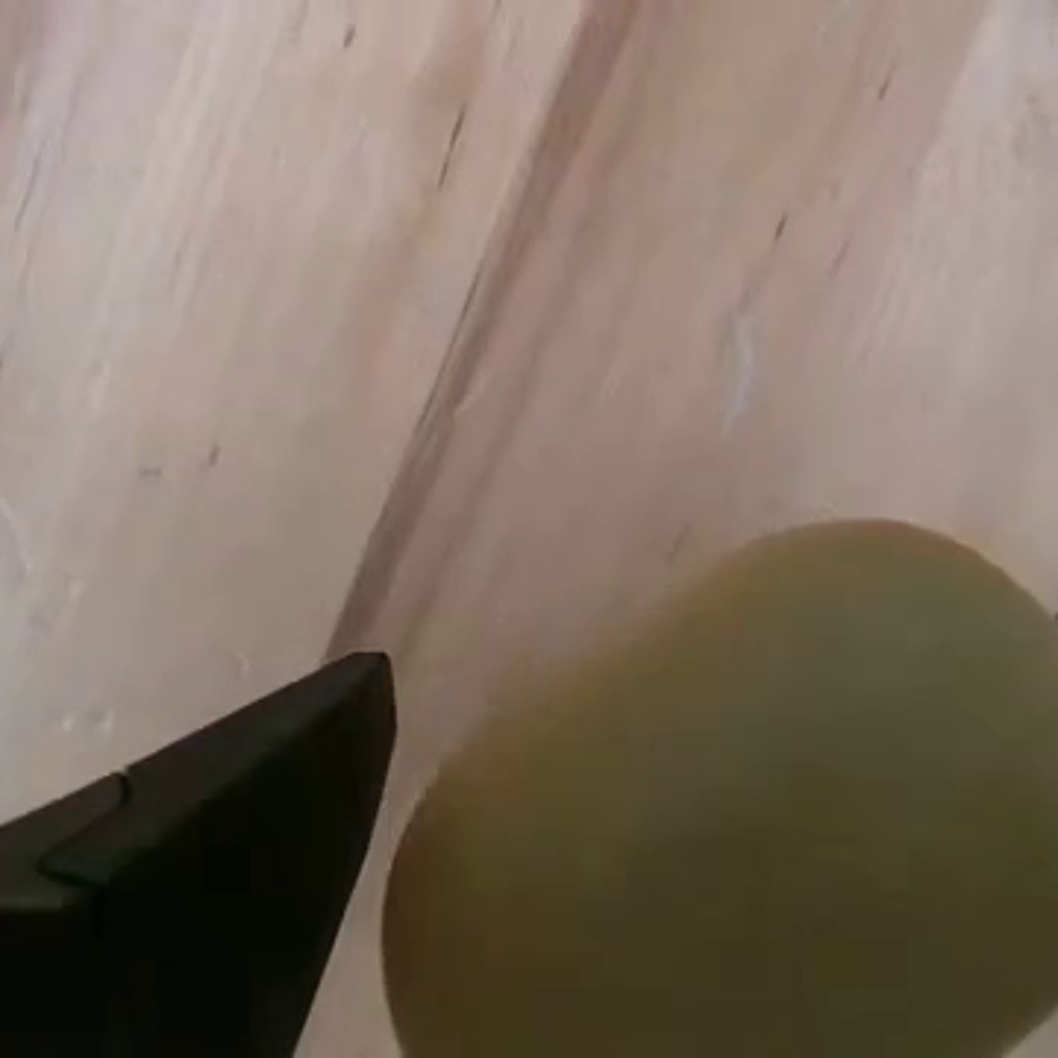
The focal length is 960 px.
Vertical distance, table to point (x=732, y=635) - 3.4 centimetres.
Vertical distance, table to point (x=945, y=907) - 3.7 centimetres.
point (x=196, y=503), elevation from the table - 0.0 centimetres.
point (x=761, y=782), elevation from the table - 3.8 centimetres.
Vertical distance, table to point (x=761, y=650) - 3.5 centimetres.
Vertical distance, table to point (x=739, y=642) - 3.5 centimetres.
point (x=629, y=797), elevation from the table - 3.8 centimetres.
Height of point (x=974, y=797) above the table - 3.7 centimetres.
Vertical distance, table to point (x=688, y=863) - 3.9 centimetres.
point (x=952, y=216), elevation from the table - 0.0 centimetres.
